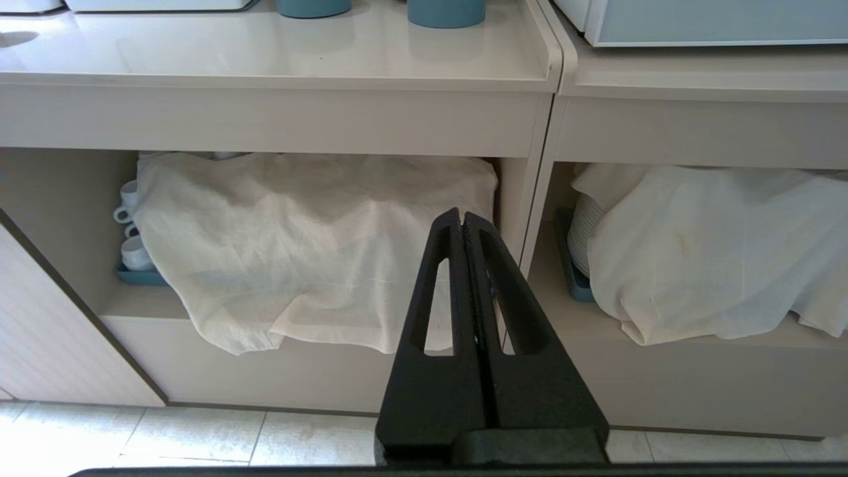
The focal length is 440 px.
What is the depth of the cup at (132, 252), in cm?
90.5
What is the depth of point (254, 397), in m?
1.06
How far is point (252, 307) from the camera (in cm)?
86.0
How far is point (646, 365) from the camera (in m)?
0.87
